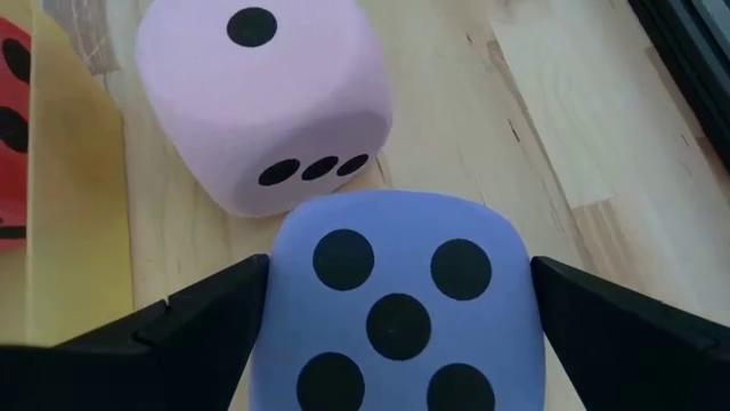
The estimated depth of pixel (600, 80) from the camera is 20.1 centimeters.
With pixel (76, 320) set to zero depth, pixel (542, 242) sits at 5.6 centimeters.
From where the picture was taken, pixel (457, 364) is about 9.0 centimeters away.
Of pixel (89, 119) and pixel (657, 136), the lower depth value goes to pixel (89, 119).
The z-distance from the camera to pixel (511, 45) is 20.6 centimeters.
